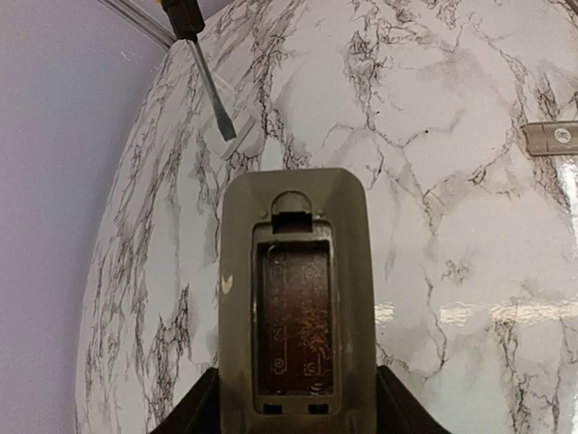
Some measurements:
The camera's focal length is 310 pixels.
<question>What distance is pixel (430, 131) from the camera at? Measure in centimeters.</question>
<answer>19.2 cm</answer>
<question>Pixel (483, 293): more than 26 cm from the lens or not? (Y/N)</question>
<answer>N</answer>
<question>farther from camera: pixel (183, 283) than pixel (245, 278)? (Y/N)</question>
<answer>Y</answer>
<question>depth of pixel (238, 54)
Measure in centimeters.</question>
<answer>38.9 cm</answer>
<question>Checking: how far is pixel (496, 179) from my camera right now? Measure in centimeters.</question>
<answer>15.7 cm</answer>
<question>Estimate depth: pixel (213, 314). Measure in centimeters.</question>
<answer>25.2 cm</answer>
<question>Distance from pixel (213, 314) to pixel (183, 283)? Measure in centimeters.</question>
<answer>5.8 cm</answer>
